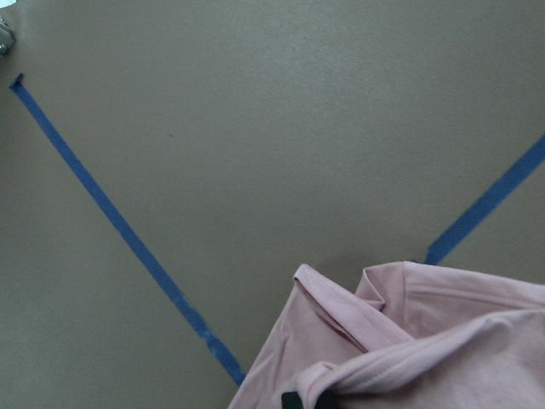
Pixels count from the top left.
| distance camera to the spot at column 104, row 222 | 30.0 centimeters |
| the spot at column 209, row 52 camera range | 29.7 centimeters |
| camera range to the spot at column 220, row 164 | 27.8 centimeters |
